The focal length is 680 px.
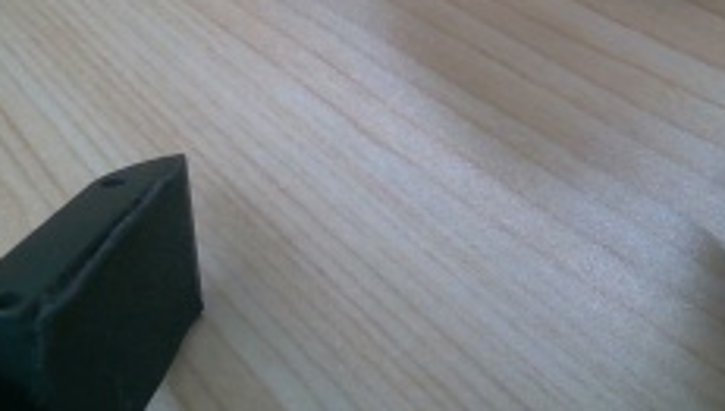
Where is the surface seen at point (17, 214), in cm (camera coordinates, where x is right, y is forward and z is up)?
(-5.4, 11.2, -0.1)

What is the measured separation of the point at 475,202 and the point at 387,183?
0.047 feet

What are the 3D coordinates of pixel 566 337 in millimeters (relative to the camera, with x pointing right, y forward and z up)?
(30, 99, -19)

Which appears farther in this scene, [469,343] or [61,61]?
[61,61]

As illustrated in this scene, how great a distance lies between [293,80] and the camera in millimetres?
119

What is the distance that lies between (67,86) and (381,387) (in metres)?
0.075

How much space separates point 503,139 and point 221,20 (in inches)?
2.22

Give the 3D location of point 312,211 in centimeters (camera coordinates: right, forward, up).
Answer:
(-0.8, 10.9, -0.1)

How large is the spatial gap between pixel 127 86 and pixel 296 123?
31 mm

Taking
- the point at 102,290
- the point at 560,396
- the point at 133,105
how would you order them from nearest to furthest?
the point at 102,290 → the point at 560,396 → the point at 133,105

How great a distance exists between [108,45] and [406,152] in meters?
0.058

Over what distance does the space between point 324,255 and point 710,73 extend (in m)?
0.074

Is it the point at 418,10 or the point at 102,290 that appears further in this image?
the point at 418,10

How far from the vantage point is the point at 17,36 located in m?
0.127

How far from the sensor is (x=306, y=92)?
0.118m

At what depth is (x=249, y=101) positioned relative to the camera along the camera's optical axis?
0.118m

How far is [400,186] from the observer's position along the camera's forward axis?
0.110 metres

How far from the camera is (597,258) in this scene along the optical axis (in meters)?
0.103

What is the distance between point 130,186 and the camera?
7.9 cm

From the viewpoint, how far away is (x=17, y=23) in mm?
128

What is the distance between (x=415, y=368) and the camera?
0.099m

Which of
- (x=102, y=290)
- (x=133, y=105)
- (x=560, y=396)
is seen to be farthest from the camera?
(x=133, y=105)
